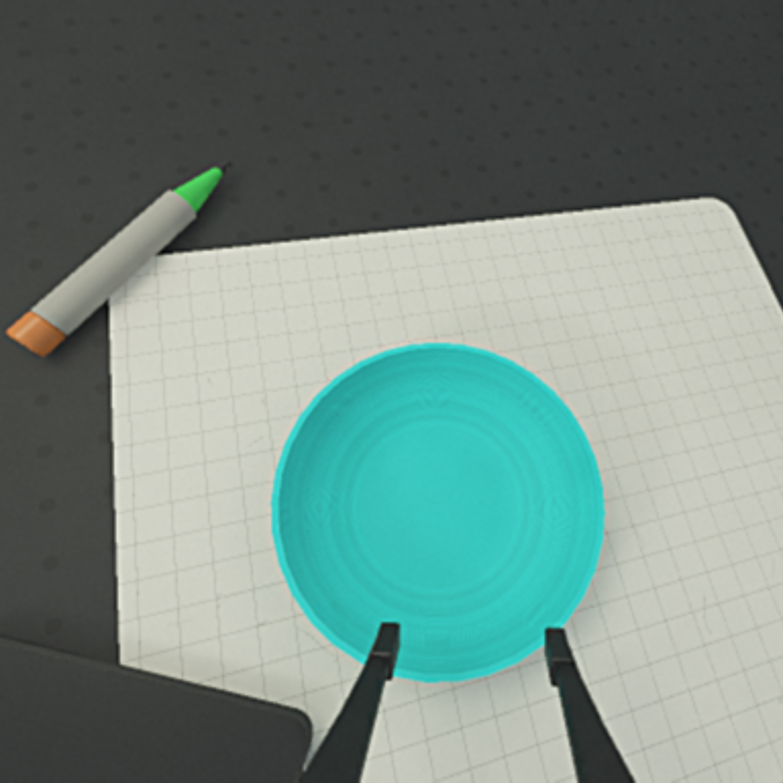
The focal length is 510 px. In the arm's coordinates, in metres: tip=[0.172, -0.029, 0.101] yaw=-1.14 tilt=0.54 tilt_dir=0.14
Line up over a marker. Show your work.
Marker: at (113, 266)
Spot straight below the gripper: (445, 621)
Offset right in the image ≈ -0.179 m
Offset up in the image ≈ 0.161 m
Image right, in the arm's axes = (cos(yaw), sin(yaw)) = (cos(-1.14), sin(-1.14)) = (0.418, -0.909)
Image up, in the arm's axes = (-sin(yaw), cos(yaw)) = (0.909, 0.418)
Move = offset right * image right + offset up * image up = -0.179 * (0.418, -0.909) + 0.161 * (0.909, 0.418) = (0.072, 0.230) m
Goal = tip + move = (0.172, -0.029) + (0.072, 0.230) = (0.244, 0.201) m
Length of the move = sqrt(0.072^2 + 0.230^2) = 0.241 m
Already lined up (within 0.02 m)? 0.241 >= 0.02, so no
